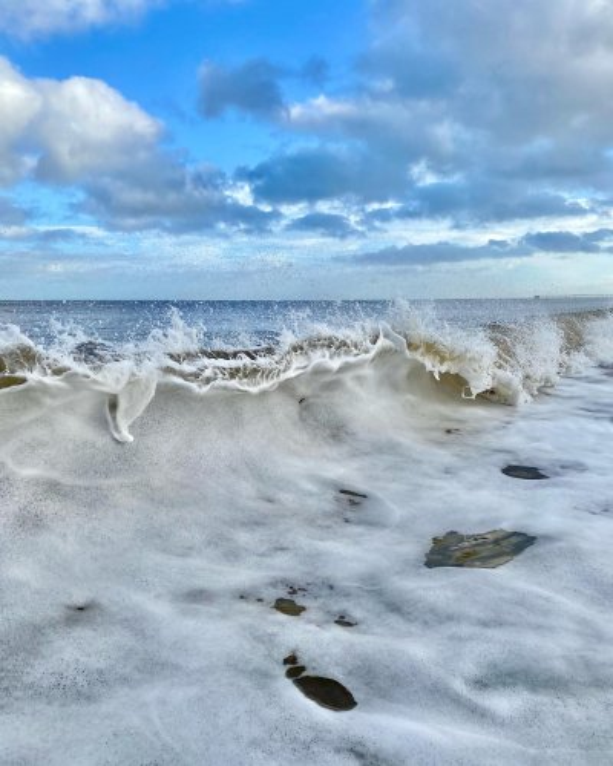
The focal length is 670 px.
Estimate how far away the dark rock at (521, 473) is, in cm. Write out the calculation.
Opposite edges: (501, 470), (547, 476)
Actual span ≈ 27.4 cm
Apparent span = sqrt((547 - 501)^2 + (476 - 470)^2) = 46 px
Distance from the camera = focal length * actual span / apparent span = 670 * 27.4 / 46 = 399.1 cm
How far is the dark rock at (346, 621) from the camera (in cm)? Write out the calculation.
Opposite edges: (336, 617), (354, 627)
Actual span ≈ 6.5 cm
Apparent span = sqrt((354 - 336)^2 + (627 - 617)^2) = 21 px
Distance from the camera = focal length * actual span / apparent span = 670 * 6.5 / 21 = 207.4 cm
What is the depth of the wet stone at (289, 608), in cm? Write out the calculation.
Opposite edges: (275, 600), (303, 612)
Actual span ≈ 10.4 cm
Apparent span = sqrt((303 - 275)^2 + (612 - 600)^2) = 30 px
Distance from the camera = focal length * actual span / apparent span = 670 * 10.4 / 30 = 232.3 cm
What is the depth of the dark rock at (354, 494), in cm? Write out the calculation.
Opposite edges: (338, 490), (367, 497)
Actual span ≈ 15.8 cm
Apparent span = sqrt((367 - 338)^2 + (497 - 490)^2) = 30 px
Distance from the camera = focal length * actual span / apparent span = 670 * 15.8 / 30 = 352.9 cm
